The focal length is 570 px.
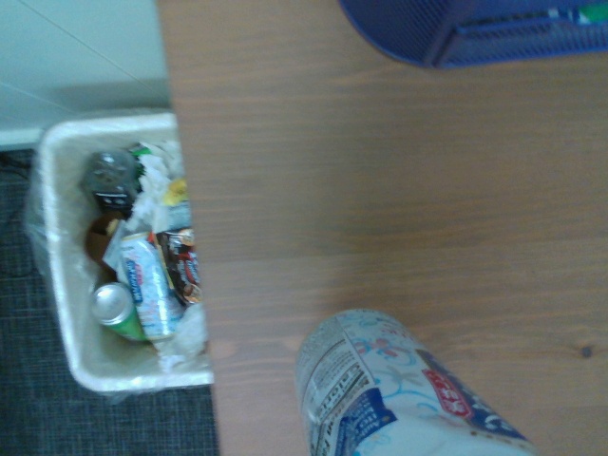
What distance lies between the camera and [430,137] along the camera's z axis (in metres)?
0.306

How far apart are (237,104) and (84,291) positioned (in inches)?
19.18

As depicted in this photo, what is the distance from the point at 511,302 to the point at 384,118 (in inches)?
4.78

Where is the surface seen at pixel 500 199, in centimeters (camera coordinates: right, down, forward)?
(10.4, -1.3, 30.9)

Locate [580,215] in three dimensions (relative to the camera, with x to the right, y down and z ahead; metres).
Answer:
(0.146, -0.004, 0.308)

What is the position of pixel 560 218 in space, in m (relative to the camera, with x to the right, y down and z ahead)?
(0.135, -0.002, 0.309)

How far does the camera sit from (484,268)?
31.3cm

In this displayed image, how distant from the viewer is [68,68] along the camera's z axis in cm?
66.4

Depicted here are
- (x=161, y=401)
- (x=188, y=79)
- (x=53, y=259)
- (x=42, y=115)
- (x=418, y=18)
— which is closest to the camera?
(x=418, y=18)

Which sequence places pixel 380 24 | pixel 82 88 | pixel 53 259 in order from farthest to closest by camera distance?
1. pixel 82 88
2. pixel 53 259
3. pixel 380 24

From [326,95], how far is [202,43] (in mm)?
70

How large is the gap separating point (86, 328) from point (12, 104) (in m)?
0.337

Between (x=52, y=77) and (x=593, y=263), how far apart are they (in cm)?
62.5

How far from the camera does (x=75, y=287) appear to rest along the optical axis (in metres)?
0.699

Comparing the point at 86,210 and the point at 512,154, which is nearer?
the point at 512,154

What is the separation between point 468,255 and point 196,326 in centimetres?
50.1

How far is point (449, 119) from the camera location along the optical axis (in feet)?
1.001

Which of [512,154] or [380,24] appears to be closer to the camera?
[380,24]

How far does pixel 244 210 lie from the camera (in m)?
0.313

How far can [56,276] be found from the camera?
2.238 feet

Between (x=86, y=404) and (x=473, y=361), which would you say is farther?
(x=86, y=404)

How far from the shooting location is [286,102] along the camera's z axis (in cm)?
30.6

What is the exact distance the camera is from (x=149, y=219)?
2.424ft
